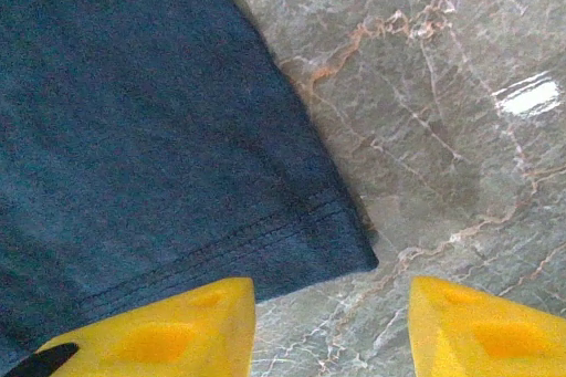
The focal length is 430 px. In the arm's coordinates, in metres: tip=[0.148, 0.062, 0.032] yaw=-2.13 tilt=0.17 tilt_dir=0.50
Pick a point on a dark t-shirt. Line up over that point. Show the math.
Dark t-shirt: pixel (152, 164)
Going straight down, the gripper lands at: (343, 239)
Gap right in the image ≈ -0.049 m
Gap up in the image ≈ 0.019 m
Image right, in the arm's axes = (cos(yaw), sin(yaw)) = (cos(-2.13), sin(-2.13)) = (-0.531, -0.848)
Image up, in the arm's axes = (-sin(yaw), cos(yaw)) = (0.848, -0.531)
Move = gap right × image right + gap up × image up = -0.049 × (-0.531, -0.848) + 0.019 × (0.848, -0.531) = (0.042, 0.031) m
New position = tip + move = (0.148, 0.062) + (0.042, 0.031) = (0.190, 0.093) m
Length of the move = √(0.042² + 0.031²) = 0.052 m
Already lined up (within 0.02 m)? 0.052 ≥ 0.02, so no
